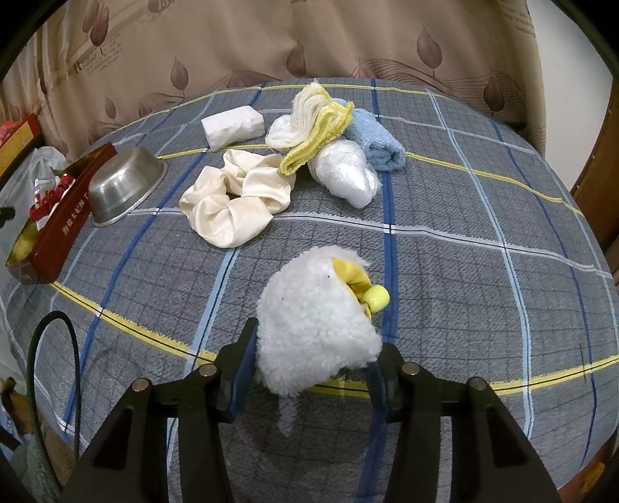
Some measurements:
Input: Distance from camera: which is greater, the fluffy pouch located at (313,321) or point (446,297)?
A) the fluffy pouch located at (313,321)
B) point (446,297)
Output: B) point (446,297)
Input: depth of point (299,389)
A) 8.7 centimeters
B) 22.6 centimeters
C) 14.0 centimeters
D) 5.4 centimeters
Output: A) 8.7 centimeters
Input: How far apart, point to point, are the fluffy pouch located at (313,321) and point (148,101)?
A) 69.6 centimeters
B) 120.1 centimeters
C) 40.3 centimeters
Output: A) 69.6 centimeters
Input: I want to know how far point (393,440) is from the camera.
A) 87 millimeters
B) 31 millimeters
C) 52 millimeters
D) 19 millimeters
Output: A) 87 millimeters
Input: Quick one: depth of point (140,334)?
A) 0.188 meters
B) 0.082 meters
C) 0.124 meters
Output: C) 0.124 meters
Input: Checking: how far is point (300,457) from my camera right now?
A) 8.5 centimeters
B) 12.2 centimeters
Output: A) 8.5 centimeters
